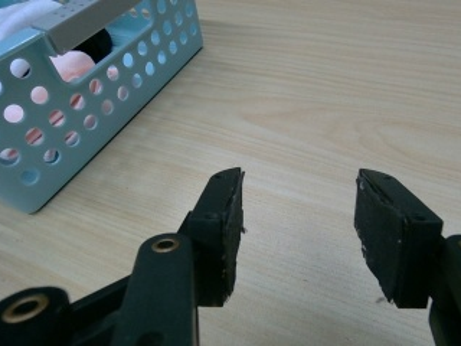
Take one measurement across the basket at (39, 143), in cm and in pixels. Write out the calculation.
True size ≈ 8.2 cm
Edge pixels: (17, 32), (117, 132)
Size in pixels = √((117 − 17)² + (132 − 32)²) = 141 px
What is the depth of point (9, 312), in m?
0.052
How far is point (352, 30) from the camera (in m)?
0.285
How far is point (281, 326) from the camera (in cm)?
13.2
